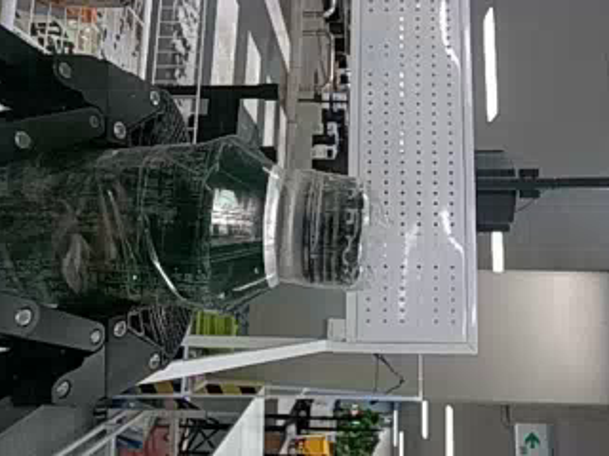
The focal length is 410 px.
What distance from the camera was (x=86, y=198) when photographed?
0.402 ft

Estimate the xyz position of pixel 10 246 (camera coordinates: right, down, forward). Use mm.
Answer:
(-86, 5, 129)

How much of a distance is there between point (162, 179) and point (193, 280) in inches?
1.14

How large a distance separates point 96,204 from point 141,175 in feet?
0.05

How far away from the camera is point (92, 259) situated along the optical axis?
0.12 metres

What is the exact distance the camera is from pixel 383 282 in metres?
0.58

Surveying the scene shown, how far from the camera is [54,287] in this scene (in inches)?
5.09

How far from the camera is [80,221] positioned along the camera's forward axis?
0.12 metres

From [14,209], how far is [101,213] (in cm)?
2.8

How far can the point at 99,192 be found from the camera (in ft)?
0.40

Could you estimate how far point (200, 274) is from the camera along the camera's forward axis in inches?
4.57

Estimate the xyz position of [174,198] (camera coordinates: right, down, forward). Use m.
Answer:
(-0.035, -0.008, 0.114)

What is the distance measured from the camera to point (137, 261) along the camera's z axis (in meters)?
0.12

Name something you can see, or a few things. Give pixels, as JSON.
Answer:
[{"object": "clear-capped bottle", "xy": [206, 223]}]
